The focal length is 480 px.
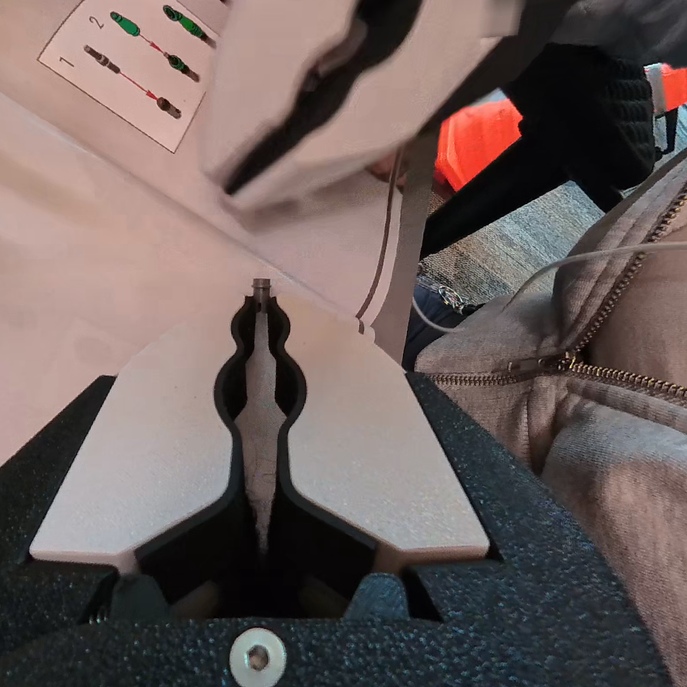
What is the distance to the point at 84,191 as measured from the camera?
0.116 metres

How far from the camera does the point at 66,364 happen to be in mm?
106

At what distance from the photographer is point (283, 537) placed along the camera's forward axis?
76 mm

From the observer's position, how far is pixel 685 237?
0.715 ft

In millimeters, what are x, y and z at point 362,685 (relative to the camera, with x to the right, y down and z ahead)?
(1, 34, 50)

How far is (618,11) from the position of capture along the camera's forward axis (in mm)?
280

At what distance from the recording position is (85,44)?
12.4cm

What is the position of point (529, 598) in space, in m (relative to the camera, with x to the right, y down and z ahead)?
(0.021, 0.031, 0.065)

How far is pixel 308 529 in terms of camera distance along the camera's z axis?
71 mm

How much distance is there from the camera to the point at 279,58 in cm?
10.1

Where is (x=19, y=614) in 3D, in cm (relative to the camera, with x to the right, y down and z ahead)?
(-4.0, 3.3, 5.2)

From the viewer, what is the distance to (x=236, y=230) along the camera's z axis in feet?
0.482
